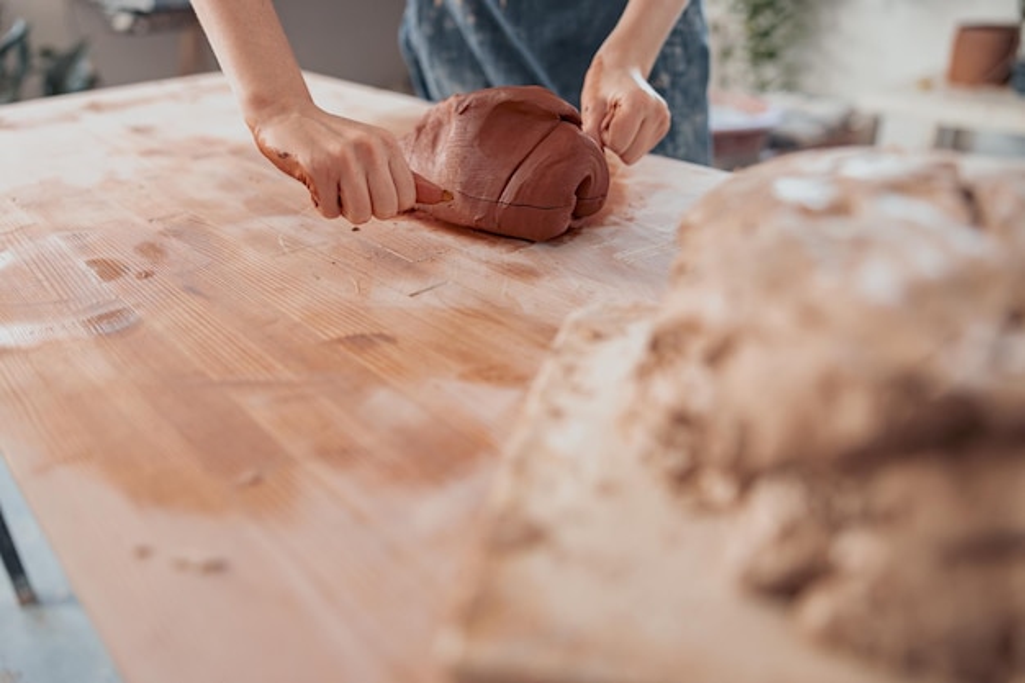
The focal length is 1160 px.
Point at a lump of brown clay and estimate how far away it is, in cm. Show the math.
Position in the image: (510, 162)
Edges: (403, 138), (608, 187)
Size in the image = √((608 - 403)² + (187 - 138)²) = 211 px
True size ≈ 18.8 cm
Distance = focal length × true size / size in the image = 1160 × 18.8 / 211 = 103.4 cm
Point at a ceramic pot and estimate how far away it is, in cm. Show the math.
Position in the image: (983, 54)
Edges: (947, 77), (1019, 31)
Size in the image = √((1019 - 947)² + (77 - 31)²) = 85 px
True size ≈ 17.2 cm
Distance = focal length × true size / size in the image = 1160 × 17.2 / 85 = 234.7 cm
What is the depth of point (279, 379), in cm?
84.3
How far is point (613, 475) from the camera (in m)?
0.706
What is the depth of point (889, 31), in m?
2.690
